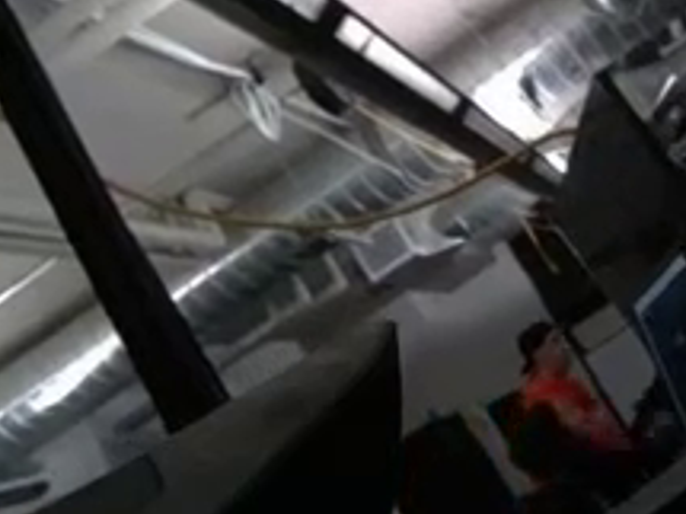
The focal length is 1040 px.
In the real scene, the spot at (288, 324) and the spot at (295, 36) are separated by 3.1 m, point to point.
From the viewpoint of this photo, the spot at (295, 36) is 2.5 m away.
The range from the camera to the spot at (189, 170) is 4.4 m.
